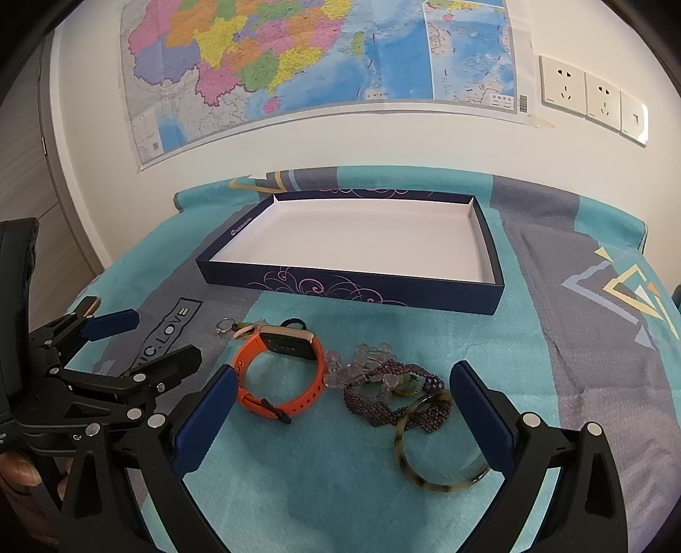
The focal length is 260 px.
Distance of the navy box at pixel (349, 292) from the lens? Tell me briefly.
Estimated at 21.5 cm.
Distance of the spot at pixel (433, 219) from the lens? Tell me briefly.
Estimated at 31.1 cm.
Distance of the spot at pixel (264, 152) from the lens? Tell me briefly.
Estimated at 43.3 cm.
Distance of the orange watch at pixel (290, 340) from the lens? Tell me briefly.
Estimated at 17.0 cm.
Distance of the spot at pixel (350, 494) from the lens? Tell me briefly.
Estimated at 10.8 cm.
